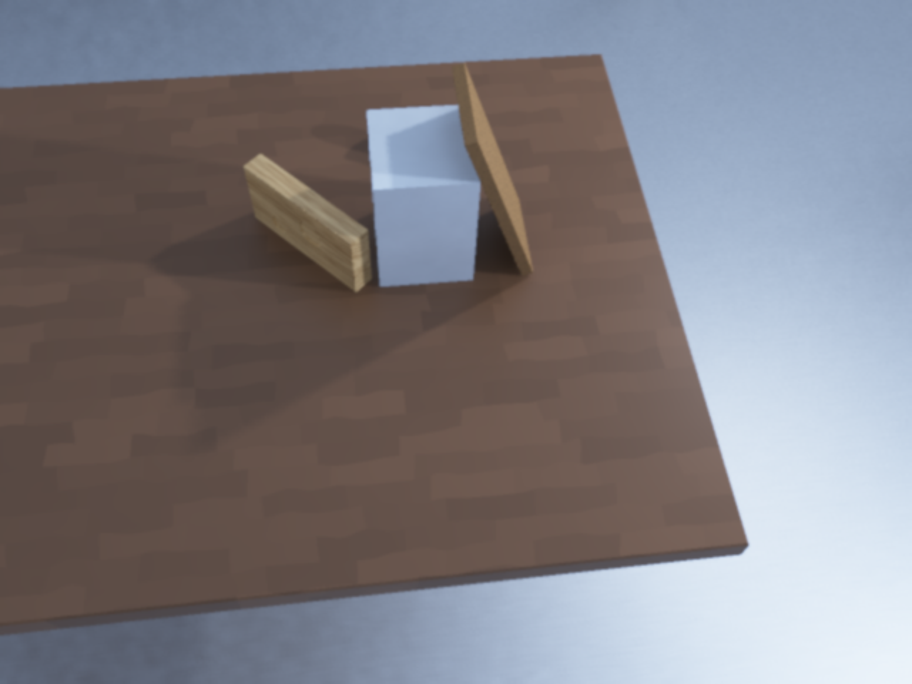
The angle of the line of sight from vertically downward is 32 deg.
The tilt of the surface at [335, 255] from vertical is 0 deg.
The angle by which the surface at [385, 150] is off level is 0 deg.
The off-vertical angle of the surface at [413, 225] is 0 deg.
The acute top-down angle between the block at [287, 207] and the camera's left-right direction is 40 deg.
